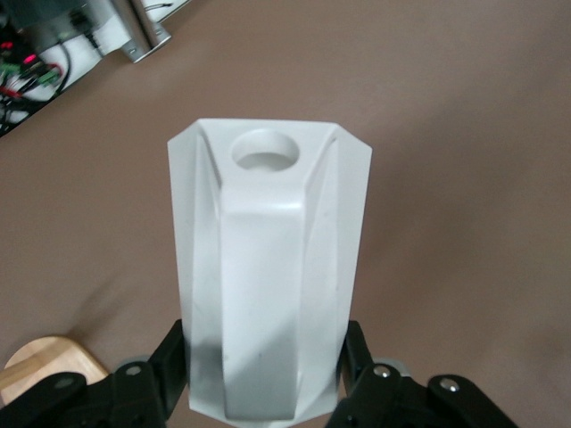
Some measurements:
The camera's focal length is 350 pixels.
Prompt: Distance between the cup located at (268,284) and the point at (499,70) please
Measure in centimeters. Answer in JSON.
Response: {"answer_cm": 80.4}

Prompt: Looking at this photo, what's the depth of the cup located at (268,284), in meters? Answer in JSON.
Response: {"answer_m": 0.102}

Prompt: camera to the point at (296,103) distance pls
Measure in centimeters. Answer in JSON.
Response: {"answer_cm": 64.4}

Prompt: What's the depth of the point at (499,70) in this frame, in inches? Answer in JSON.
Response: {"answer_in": 27.5}

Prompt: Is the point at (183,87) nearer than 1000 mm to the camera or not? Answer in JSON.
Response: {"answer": true}

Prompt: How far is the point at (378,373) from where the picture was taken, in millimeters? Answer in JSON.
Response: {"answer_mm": 112}

